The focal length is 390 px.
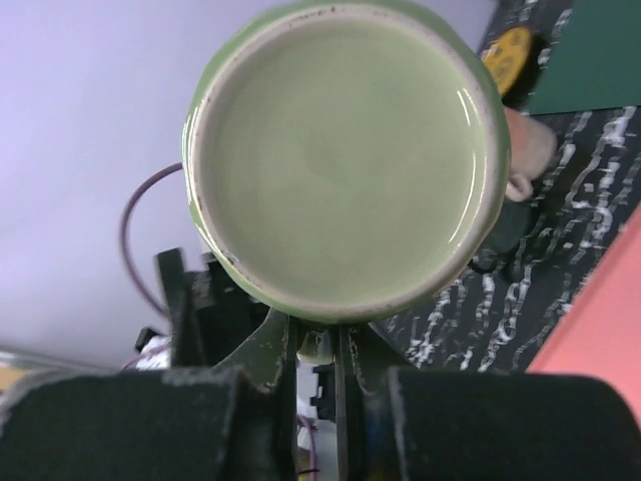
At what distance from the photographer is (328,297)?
9.7 centimetres

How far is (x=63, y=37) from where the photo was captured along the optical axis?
25.98 inches

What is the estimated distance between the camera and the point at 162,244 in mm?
796

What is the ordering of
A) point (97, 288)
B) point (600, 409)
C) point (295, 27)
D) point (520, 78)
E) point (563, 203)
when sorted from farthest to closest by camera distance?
point (97, 288), point (520, 78), point (563, 203), point (295, 27), point (600, 409)

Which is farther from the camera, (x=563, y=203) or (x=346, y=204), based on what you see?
(x=563, y=203)

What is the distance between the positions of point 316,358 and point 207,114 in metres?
0.072

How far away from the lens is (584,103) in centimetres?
47.1

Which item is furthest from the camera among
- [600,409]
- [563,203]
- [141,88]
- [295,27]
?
[141,88]

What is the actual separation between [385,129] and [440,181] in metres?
0.017

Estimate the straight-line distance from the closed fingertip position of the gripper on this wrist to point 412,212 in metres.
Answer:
0.067

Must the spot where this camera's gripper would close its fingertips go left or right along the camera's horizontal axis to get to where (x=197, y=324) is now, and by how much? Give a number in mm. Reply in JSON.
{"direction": "left", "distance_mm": 88}

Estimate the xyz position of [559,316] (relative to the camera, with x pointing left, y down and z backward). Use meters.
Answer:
(-0.250, 0.076, -0.413)

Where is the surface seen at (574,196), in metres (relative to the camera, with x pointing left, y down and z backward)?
(-0.286, -0.055, -0.444)

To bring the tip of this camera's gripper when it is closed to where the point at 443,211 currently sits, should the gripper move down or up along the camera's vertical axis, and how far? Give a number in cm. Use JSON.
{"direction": "up", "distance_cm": 2.7}

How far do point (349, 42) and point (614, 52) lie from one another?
0.529 m

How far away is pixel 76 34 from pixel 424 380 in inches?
33.34

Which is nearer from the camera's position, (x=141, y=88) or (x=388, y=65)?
(x=388, y=65)

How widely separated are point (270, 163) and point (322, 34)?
0.030 m

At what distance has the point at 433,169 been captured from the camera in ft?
0.295

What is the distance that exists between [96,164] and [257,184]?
77.6 cm

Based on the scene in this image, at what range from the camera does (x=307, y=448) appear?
0.759 m

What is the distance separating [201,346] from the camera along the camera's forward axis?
0.891ft

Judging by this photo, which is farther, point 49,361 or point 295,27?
point 49,361

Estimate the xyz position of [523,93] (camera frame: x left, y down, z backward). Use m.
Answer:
(-0.302, -0.229, -0.590)

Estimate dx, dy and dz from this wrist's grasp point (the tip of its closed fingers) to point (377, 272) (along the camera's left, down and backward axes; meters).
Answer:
(-0.015, -0.013, 0.053)

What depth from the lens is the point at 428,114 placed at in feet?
0.287

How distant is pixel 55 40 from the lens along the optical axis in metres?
0.659
